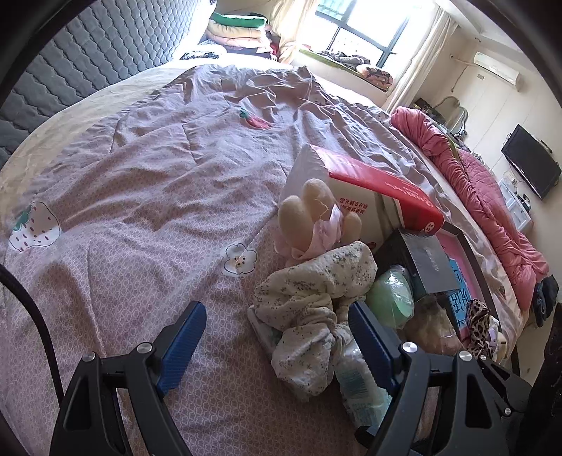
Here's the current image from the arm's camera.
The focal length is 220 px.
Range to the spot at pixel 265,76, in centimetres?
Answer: It's about 45.3 cm away.
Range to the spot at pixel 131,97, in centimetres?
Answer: It's about 28.0 cm away.
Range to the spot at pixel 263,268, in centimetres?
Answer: It's about 17.5 cm away.
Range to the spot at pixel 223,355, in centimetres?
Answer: It's about 12.2 cm away.
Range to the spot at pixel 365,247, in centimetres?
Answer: It's about 14.5 cm away.
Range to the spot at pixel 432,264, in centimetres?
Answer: It's about 17.1 cm away.
